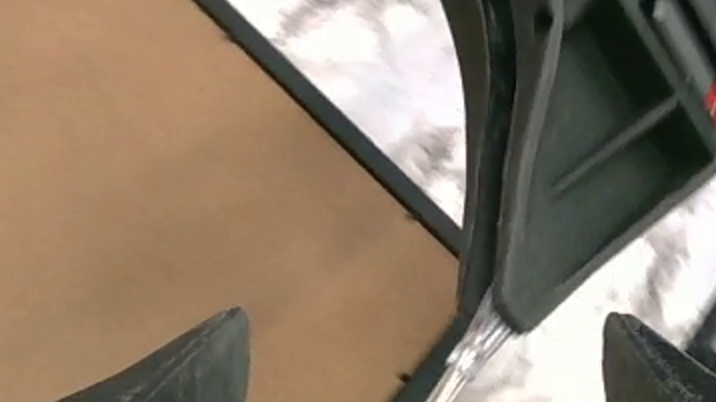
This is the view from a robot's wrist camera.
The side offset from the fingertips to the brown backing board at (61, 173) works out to 6.8 inches left.
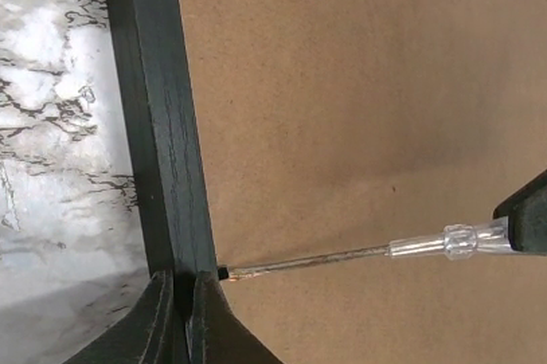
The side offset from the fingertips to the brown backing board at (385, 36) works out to 3.0 inches right.
